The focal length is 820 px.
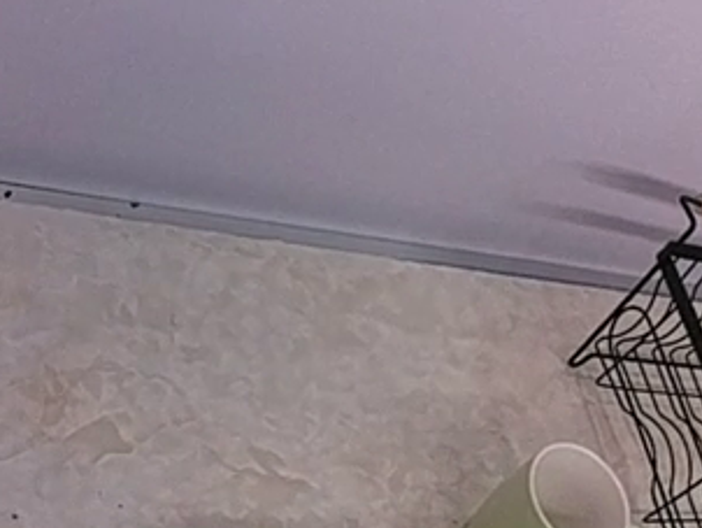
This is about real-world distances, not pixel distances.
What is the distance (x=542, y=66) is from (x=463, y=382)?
26.4cm

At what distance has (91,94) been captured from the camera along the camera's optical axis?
1.844 ft

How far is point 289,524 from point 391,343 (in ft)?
0.636

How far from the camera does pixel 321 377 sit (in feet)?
1.986

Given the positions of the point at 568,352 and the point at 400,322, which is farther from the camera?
the point at 568,352

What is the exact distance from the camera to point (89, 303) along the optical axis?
21.79 inches

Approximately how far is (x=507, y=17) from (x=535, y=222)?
25.7 cm

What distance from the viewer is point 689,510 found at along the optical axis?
0.683 m

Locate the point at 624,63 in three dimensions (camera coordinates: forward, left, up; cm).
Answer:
(64.9, -23.0, 16.6)

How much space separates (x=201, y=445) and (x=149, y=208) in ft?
0.706

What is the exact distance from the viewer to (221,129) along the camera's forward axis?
61.6 cm

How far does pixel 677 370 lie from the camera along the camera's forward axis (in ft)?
2.658

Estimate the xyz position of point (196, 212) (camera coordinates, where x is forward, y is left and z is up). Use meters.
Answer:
(0.664, 0.126, 0.042)

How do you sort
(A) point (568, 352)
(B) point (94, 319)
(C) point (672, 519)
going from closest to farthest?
1. (B) point (94, 319)
2. (C) point (672, 519)
3. (A) point (568, 352)

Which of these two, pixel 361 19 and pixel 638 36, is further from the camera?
pixel 638 36

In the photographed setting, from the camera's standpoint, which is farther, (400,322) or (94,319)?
(400,322)

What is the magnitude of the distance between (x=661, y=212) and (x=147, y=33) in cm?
56.3

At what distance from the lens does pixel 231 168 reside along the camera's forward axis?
65.1cm

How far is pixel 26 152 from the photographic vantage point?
0.589 meters

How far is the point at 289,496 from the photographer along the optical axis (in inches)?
20.76

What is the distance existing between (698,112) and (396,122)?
30.0 cm

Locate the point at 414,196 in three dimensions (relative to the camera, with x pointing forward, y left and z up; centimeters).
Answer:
(72.5, -5.7, 6.0)

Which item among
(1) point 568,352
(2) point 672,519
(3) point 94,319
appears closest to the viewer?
(3) point 94,319
